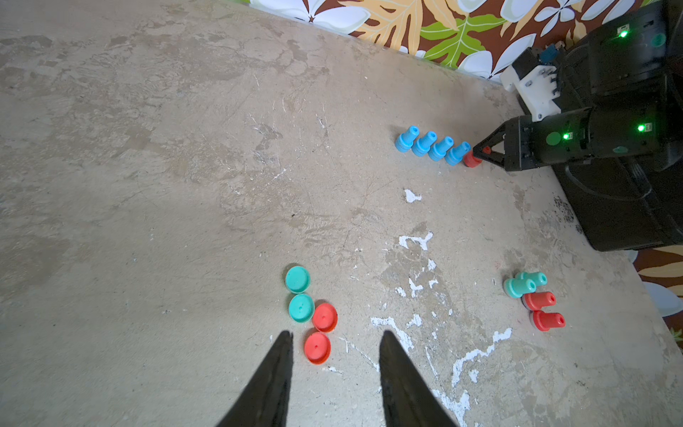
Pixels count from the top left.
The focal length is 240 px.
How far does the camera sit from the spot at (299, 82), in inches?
14.7 in

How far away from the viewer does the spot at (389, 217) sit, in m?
0.334 m

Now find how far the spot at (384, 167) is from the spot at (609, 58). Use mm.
246 mm

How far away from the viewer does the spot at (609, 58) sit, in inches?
9.0 in

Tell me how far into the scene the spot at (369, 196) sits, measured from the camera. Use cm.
33.7 cm

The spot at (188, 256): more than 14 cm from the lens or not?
Yep

